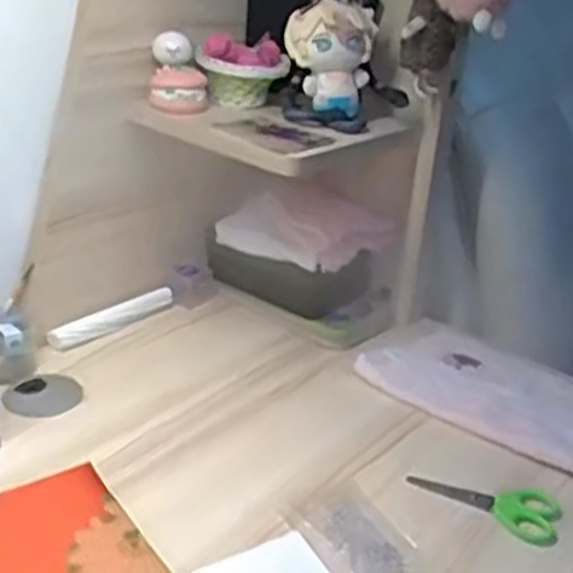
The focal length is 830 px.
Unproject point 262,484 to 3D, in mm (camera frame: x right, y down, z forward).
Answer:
(-16, 138, 584)

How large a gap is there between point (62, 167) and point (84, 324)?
0.493 feet

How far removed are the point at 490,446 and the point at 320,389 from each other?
15.0 cm

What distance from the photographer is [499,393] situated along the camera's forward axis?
72.4cm

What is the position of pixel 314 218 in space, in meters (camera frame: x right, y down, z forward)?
(0.026, -0.063, 0.753)

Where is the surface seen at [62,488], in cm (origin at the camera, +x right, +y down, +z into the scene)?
(-14.8, 13.4, 56.0)

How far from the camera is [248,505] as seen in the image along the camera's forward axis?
0.57 metres

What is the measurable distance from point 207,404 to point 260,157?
8.38 inches

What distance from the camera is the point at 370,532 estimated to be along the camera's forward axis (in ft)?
1.79

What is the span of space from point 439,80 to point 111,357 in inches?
15.01

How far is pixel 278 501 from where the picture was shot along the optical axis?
0.57 metres

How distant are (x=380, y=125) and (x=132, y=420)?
354 mm

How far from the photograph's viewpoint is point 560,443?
66.0 cm

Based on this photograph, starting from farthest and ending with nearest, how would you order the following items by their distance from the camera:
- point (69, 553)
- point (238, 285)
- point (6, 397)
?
1. point (238, 285)
2. point (6, 397)
3. point (69, 553)

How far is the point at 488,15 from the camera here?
0.62 m

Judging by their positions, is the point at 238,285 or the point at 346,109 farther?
the point at 238,285

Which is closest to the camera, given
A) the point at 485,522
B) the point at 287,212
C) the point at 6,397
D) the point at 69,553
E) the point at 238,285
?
the point at 69,553

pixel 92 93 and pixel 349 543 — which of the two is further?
pixel 92 93

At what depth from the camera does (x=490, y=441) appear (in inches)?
26.09

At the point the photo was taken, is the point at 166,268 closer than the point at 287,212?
No

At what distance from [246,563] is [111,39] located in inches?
17.22

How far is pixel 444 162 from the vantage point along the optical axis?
0.88 metres

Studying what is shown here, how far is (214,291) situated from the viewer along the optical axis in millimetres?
848
